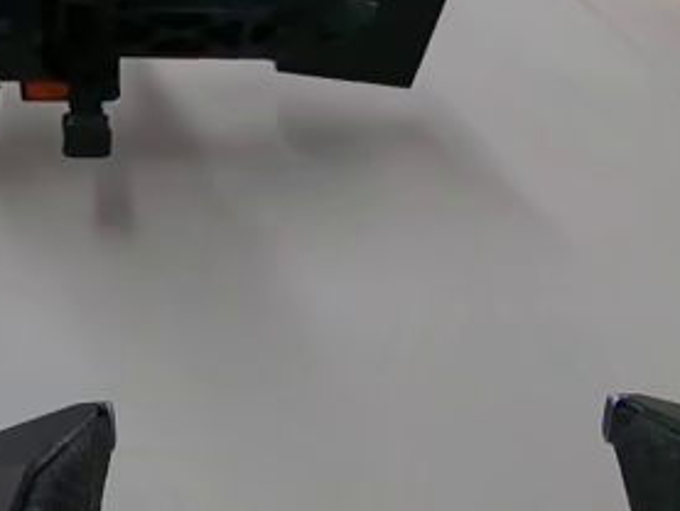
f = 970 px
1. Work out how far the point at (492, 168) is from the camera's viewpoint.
Its depth is about 31.1 cm.
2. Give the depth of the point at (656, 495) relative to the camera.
Approximately 9.6 cm.
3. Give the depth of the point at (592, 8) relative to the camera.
About 41.1 cm.
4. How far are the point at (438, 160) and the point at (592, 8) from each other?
14.3 cm
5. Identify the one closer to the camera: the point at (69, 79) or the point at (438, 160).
The point at (69, 79) is nearer the lens.
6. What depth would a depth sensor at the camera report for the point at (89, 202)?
26.7 cm or so.
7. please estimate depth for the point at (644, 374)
Roughly 25.4 cm.
